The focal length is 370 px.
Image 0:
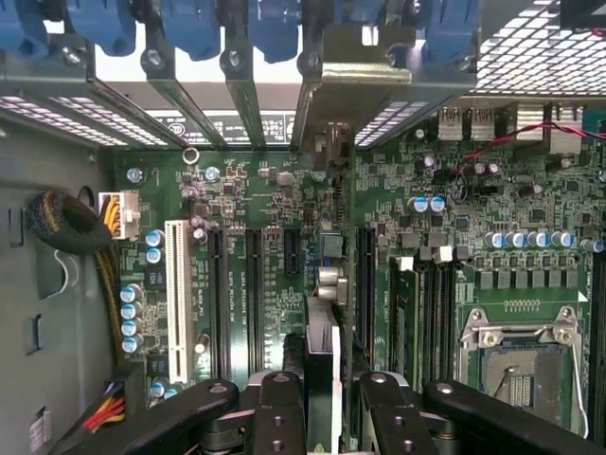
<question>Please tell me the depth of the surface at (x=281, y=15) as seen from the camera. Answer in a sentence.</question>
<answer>In this image, the depth of the surface at (x=281, y=15) is roughly 8 centimeters.</answer>
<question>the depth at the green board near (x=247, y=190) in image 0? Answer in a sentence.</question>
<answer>From where the picture was taken, the green board near (x=247, y=190) in image 0 is about 21 centimeters away.</answer>
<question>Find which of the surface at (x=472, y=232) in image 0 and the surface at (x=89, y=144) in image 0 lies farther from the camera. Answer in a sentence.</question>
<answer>Checking the surface at (x=472, y=232) in image 0 against the surface at (x=89, y=144) in image 0, the farther from the camera turns out to be the surface at (x=472, y=232) in image 0.</answer>
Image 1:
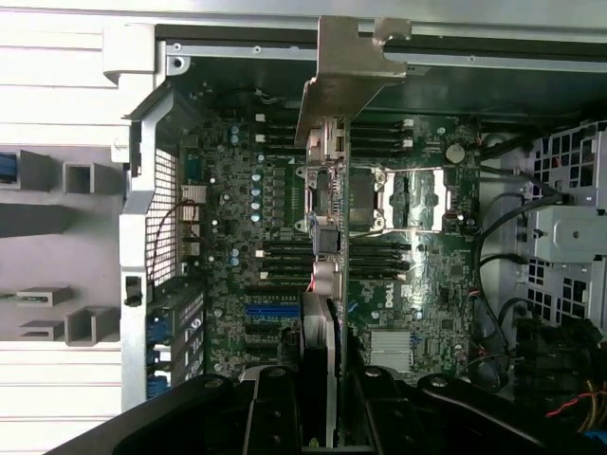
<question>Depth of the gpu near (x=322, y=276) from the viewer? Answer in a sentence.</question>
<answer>The range from the camera to the gpu near (x=322, y=276) is 15 centimeters.</answer>
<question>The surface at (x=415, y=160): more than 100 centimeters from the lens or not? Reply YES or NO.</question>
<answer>NO</answer>
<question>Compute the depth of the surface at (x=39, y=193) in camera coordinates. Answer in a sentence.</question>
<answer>In this image, the depth of the surface at (x=39, y=193) is roughly 39 centimeters.</answer>
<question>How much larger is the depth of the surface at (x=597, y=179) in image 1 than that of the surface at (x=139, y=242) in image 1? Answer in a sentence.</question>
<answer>Relative to the camera, the surface at (x=597, y=179) in image 1 is deeper than the surface at (x=139, y=242) in image 1 by 8 centimeters.</answer>
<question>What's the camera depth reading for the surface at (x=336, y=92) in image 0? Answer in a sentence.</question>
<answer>The surface at (x=336, y=92) in image 0 sits 11 centimeters from the camera.</answer>
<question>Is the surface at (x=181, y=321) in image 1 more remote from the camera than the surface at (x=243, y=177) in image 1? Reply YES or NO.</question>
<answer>NO</answer>
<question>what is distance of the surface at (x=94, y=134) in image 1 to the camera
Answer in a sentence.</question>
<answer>The range from the camera to the surface at (x=94, y=134) in image 1 is 40 centimeters.</answer>
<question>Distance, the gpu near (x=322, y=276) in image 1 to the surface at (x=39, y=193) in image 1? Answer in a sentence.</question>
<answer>The Euclidean distance from the gpu near (x=322, y=276) in image 1 to the surface at (x=39, y=193) in image 1 measures 38 centimeters.</answer>
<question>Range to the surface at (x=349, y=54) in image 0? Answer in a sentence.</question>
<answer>The depth at the surface at (x=349, y=54) in image 0 is 10 centimeters.</answer>
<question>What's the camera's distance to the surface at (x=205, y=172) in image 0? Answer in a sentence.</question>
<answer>The camera is separated from the surface at (x=205, y=172) in image 0 by 20 centimeters.</answer>
